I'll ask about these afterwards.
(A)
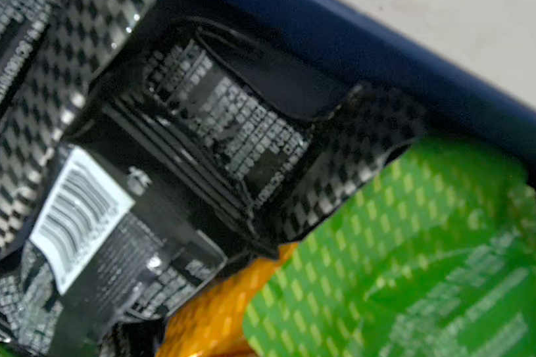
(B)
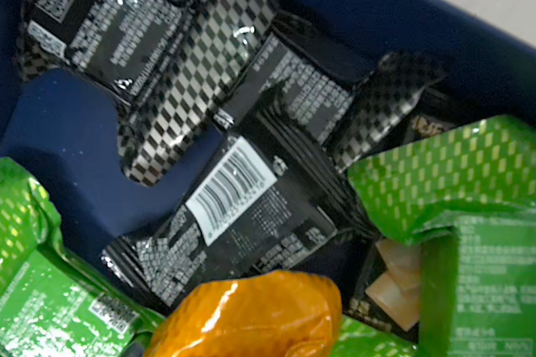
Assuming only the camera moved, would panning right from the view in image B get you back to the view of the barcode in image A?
yes

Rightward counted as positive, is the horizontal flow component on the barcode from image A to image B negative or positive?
positive

